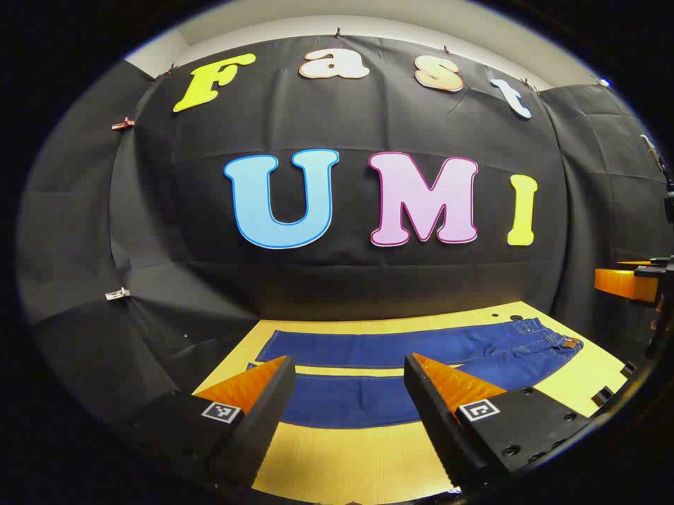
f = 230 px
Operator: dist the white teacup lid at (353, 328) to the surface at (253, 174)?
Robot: I can't see the white teacup lid here.
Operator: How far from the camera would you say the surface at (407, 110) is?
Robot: 50.3 centimeters.
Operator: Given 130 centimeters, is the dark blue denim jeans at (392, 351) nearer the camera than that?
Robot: Yes.
